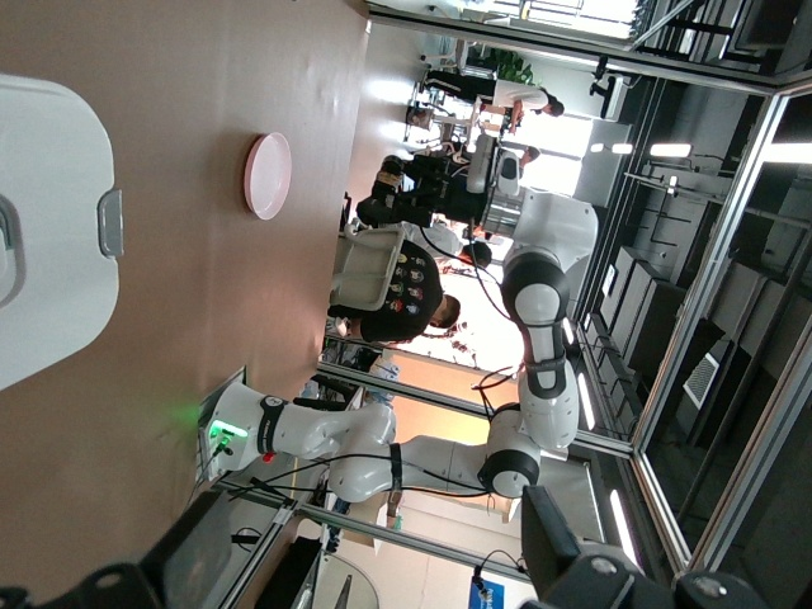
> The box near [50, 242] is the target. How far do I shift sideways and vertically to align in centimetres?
left 28.8 cm, up 9.6 cm
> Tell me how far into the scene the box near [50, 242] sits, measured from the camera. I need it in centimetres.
40.2 cm
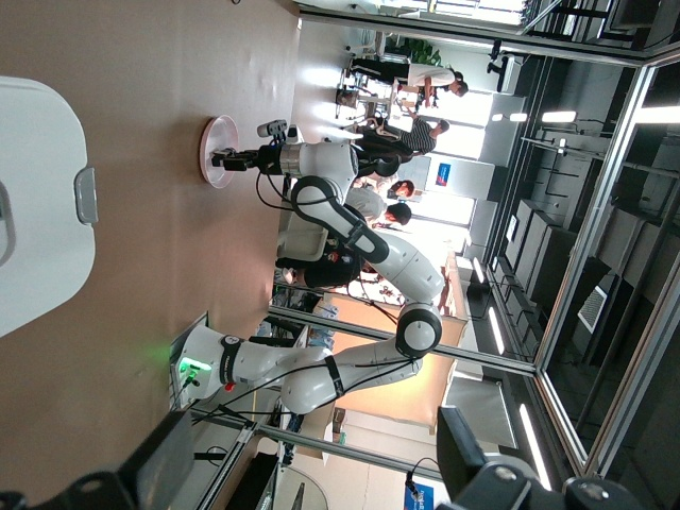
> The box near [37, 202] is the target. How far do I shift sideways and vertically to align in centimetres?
left 29.3 cm, up 9.7 cm
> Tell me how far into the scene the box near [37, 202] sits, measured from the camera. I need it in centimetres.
40.4 cm
